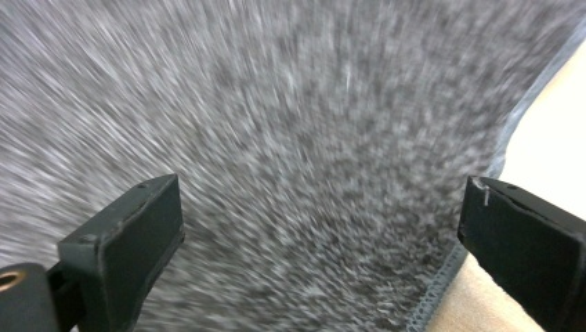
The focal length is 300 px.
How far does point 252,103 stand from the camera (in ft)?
0.448

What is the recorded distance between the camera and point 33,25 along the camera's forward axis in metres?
0.144

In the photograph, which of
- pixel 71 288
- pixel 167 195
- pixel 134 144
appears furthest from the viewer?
pixel 134 144

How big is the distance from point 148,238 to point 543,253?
0.090 m

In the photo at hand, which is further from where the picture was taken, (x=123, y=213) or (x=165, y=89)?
(x=165, y=89)

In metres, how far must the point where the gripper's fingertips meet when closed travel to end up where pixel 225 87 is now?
0.064

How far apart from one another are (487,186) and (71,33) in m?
0.185

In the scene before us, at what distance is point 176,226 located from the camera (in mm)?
86

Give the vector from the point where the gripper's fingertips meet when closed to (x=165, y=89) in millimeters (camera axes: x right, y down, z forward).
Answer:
(-67, -42, 26)

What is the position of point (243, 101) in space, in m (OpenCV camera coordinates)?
(-0.022, -0.029, 0.137)

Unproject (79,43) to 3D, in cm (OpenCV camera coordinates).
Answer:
(-10.2, -5.8, 14.2)

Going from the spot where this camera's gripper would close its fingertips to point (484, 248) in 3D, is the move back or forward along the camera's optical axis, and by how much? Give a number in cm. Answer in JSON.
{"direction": "back", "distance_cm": 2.9}

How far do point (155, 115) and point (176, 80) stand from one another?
0.062 feet

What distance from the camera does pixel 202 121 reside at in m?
0.134

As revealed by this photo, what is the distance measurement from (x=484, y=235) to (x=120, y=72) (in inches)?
6.23

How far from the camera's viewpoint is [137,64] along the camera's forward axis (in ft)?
0.462

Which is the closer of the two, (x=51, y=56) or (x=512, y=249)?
(x=512, y=249)

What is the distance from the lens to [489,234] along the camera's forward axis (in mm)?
81

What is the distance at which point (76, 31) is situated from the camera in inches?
5.67

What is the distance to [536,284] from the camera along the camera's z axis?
0.067 m

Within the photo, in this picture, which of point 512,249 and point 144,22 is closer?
point 512,249

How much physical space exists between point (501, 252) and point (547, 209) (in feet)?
0.052

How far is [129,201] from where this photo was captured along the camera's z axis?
0.242 feet

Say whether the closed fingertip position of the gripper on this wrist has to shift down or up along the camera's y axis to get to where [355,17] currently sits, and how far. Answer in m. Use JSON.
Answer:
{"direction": "up", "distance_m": 0.079}

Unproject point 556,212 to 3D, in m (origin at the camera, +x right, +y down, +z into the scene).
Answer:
(0.060, 0.011, 0.068)

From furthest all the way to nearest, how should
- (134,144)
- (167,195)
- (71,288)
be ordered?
1. (134,144)
2. (167,195)
3. (71,288)
